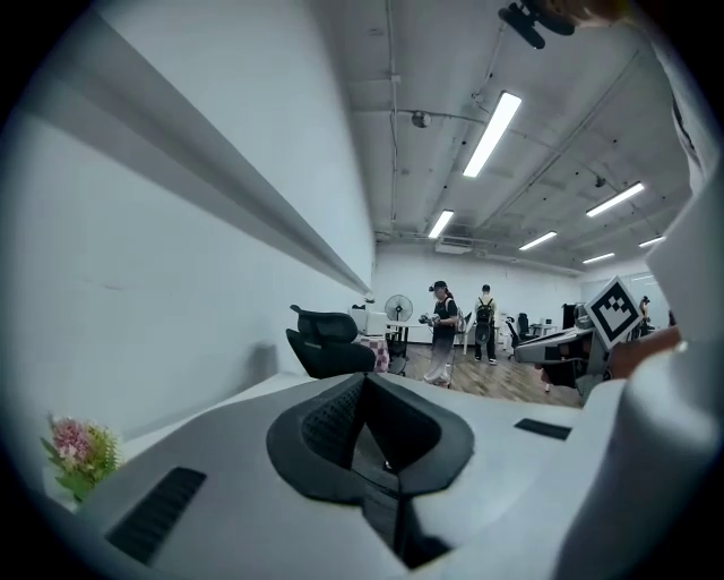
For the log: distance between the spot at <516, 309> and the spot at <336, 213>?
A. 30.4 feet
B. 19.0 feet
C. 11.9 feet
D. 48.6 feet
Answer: B.
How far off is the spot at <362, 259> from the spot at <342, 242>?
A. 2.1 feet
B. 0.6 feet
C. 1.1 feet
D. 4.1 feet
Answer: D.
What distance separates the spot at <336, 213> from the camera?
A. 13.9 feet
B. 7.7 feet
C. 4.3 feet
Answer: C.
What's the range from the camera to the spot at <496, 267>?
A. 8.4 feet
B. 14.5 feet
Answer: B.
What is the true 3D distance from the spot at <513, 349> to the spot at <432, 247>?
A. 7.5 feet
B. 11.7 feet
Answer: B.
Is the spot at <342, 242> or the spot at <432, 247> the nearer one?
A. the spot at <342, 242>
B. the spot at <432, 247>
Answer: A.
